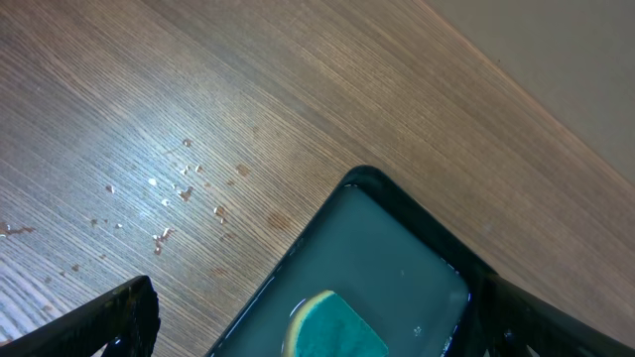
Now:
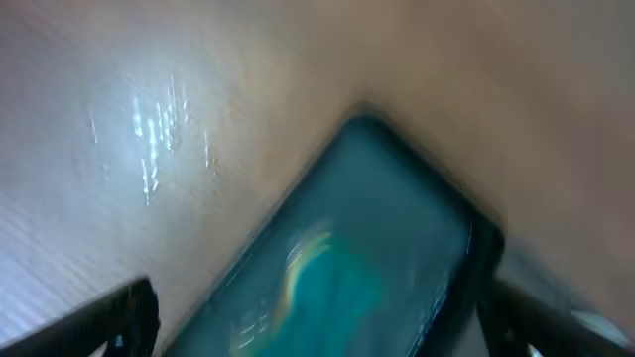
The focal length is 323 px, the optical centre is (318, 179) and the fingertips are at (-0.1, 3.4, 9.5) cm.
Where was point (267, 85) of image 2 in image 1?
[273, 140]
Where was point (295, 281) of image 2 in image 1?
[297, 333]
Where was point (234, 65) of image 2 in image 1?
[242, 121]
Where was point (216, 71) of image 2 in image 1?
[226, 126]
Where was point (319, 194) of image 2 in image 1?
[322, 246]
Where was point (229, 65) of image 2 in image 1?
[238, 121]
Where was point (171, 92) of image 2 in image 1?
[183, 144]
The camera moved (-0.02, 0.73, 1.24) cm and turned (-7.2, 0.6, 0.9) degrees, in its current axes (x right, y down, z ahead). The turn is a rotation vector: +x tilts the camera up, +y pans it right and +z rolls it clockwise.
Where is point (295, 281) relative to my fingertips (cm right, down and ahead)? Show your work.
In image 1: (297, 333)
Lens distortion: small
Without the rotation = (297, 333) rotated by (7.2, -0.6, -0.9) degrees = (297, 286)
Disparity in y = 286 − 281 = 5 px, too small to triangulate
Depth by eye ≈ 26.3 cm
Right of the camera = (x − centre x) × depth / focal length = (295 − 318) × 26.3 / 323 = -1.9 cm
Down from the camera = (y − centre y) × depth / focal length = (281 − 179) × 26.3 / 323 = 8.3 cm
Offset = (right, down, depth) − fingertips = (-1.9, 8.3, 26.3) − (-0.1, 3.4, 9.5) = (-1.8, 4.9, 16.8) cm
Between the fingers? no
